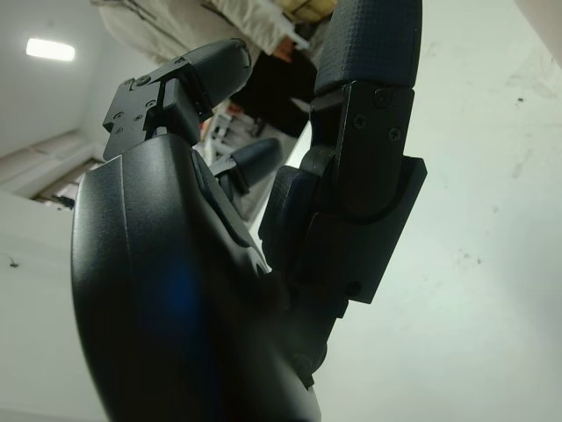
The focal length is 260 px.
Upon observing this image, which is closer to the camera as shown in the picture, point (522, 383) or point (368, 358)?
point (522, 383)

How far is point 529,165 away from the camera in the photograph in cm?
15.8

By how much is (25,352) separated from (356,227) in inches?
48.38

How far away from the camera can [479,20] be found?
227mm

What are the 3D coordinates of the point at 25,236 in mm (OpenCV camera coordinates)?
(-1132, 150, 1171)

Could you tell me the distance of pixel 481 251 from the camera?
0.542 ft

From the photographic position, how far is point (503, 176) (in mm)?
169

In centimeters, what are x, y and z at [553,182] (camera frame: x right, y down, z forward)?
(15.9, -1.2, 14.4)

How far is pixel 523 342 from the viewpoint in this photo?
0.431 ft

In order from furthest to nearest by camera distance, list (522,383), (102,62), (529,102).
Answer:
(102,62) > (529,102) > (522,383)

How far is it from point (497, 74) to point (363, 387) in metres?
0.262

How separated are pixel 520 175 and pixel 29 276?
1.467m

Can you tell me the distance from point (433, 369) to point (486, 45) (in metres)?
0.254

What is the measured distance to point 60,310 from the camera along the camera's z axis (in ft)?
3.343

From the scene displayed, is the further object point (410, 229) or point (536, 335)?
point (410, 229)

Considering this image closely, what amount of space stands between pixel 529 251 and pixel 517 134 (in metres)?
0.080

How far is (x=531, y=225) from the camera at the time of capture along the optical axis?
0.147 metres

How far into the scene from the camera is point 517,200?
6.20 inches

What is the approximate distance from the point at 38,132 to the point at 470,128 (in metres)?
2.773

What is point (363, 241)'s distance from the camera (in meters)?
0.074

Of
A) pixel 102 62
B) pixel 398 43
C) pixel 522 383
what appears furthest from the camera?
pixel 102 62

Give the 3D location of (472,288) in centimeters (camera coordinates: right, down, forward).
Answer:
(12.4, 5.3, 16.2)
